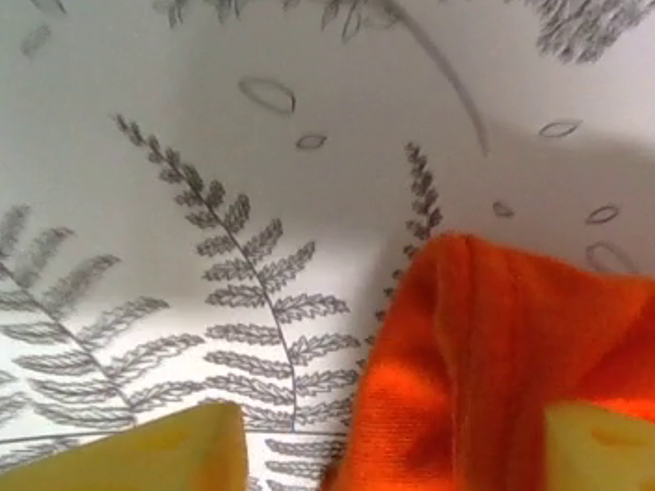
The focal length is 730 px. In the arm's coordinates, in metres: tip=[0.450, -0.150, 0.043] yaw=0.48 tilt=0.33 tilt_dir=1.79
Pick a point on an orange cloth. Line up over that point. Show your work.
Orange cloth: at (494, 333)
Going straight down, the gripper lands at: (380, 393)
Gap right in the image ≈ 0.016 m
Gap up in the image ≈ 0.011 m
Image right, in the arm's axes = (cos(yaw), sin(yaw)) = (cos(0.48), sin(0.48)) = (0.887, 0.462)
Image up, in the arm's axes = (-sin(yaw), cos(yaw)) = (-0.462, 0.887)
Move = gap right × image right + gap up × image up = 0.016 × (0.887, 0.462) + 0.011 × (-0.462, 0.887) = (0.009, 0.017) m
New position = tip + move = (0.450, -0.150) + (0.009, 0.017) = (0.459, -0.133) m
Length of the move = √(0.009² + 0.017²) = 0.019 m
Already lined up (within 0.02 m)? 0.019 < 0.02, so yes
